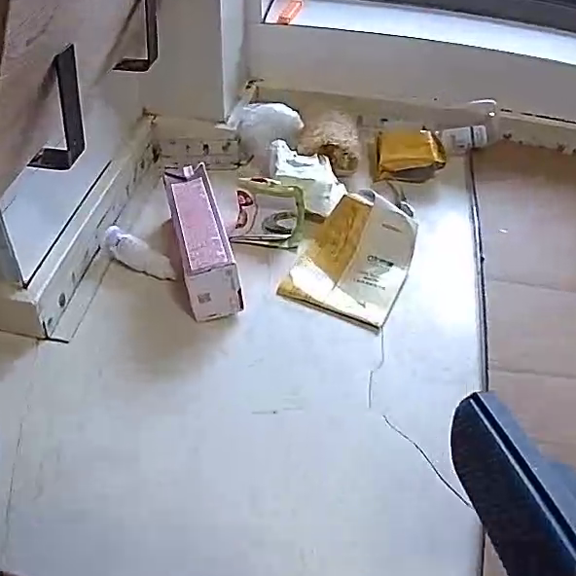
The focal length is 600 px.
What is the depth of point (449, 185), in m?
0.58
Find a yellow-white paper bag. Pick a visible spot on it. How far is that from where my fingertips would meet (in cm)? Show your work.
Where the fingertips would meet: pixel (214, 391), depth ≈ 13.1 cm
Yellow-white paper bag: pixel (350, 262), depth ≈ 50.1 cm
Ahead = object depth − fingertip depth = 50.1 − 13.1 = 37.0 cm
Right of the fingertips ≈ 11.5 cm
Down from the fingertips ≈ -1.2 cm
Distance = √(ahead² + right² + down²) = √(37.0² + 11.5² + (-1.2)²) = 38.8 cm
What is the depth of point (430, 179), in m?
0.59
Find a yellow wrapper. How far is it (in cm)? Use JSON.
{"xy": [406, 155], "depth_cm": 57.7}
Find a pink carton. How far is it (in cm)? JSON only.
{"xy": [201, 242], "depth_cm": 45.0}
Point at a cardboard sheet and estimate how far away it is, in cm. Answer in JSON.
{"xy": [559, 335], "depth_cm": 41.8}
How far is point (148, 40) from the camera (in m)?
0.47
